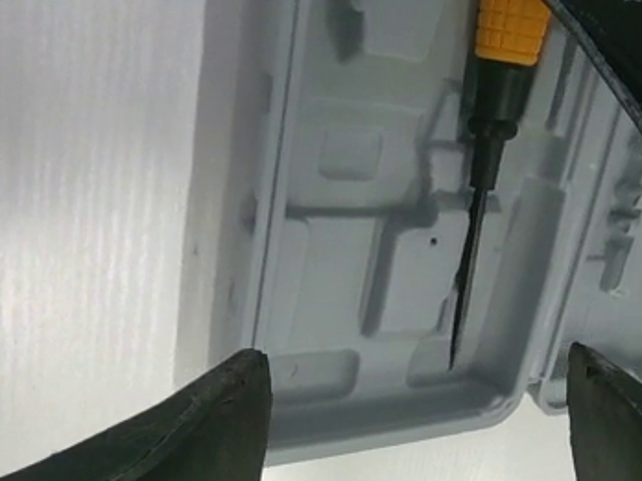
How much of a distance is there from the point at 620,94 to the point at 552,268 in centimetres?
10.8

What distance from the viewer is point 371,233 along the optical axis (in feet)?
0.783

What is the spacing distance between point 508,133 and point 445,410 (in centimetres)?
10.8

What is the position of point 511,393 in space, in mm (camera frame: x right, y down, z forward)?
(75, 60, 274)

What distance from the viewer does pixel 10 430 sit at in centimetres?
21.4

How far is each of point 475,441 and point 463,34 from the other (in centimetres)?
17.2

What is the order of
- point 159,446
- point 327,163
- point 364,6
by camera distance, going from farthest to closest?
point 327,163 > point 364,6 > point 159,446

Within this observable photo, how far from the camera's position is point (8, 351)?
206mm

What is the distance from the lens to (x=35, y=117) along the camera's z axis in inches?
7.43

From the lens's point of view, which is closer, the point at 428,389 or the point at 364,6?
the point at 364,6

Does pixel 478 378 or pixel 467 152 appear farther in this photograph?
pixel 478 378

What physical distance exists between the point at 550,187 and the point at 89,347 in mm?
161

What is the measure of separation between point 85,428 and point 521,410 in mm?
181

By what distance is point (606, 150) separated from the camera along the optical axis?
26.4cm

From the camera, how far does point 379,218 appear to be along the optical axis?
0.238 m

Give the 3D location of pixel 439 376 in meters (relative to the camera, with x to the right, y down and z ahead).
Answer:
(0.046, 0.052, 0.270)

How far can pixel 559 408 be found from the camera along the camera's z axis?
291 mm

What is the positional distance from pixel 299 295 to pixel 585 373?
12.4 centimetres

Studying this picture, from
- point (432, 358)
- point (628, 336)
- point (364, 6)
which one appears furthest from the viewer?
point (628, 336)

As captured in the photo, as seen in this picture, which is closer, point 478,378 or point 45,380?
point 45,380

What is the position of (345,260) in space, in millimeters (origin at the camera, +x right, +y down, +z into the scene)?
(9, 7, 239)

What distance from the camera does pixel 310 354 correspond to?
24.4 cm

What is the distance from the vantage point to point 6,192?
0.630 feet
